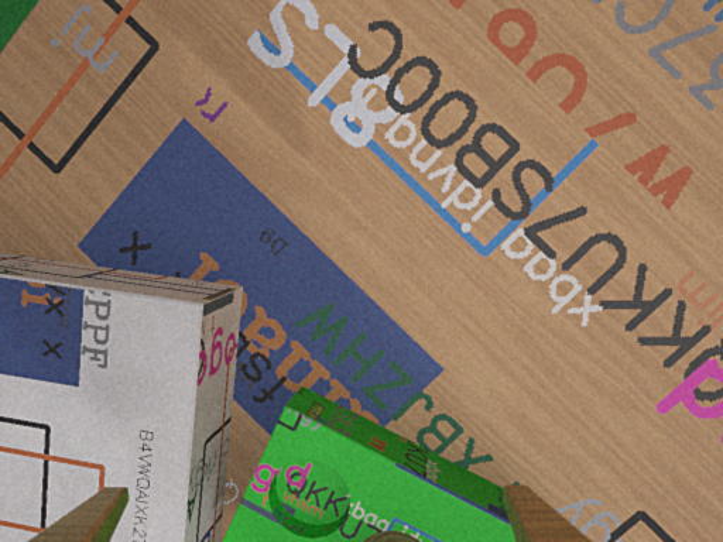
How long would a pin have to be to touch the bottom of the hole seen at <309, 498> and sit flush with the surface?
0.9 cm
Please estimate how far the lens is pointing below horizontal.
79 deg
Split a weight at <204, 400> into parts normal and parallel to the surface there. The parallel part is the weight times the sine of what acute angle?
90 deg
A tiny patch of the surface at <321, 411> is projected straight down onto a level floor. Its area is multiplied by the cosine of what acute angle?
90 deg
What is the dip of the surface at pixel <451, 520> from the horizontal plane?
0 deg
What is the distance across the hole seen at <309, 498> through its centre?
2.7 cm
